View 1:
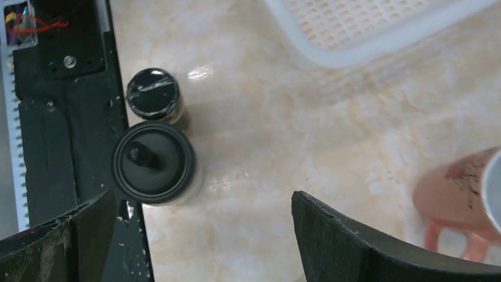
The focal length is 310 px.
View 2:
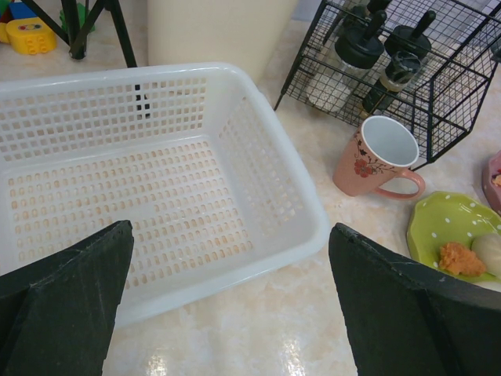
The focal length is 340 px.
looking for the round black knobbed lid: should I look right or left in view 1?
Left
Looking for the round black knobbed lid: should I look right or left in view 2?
Right
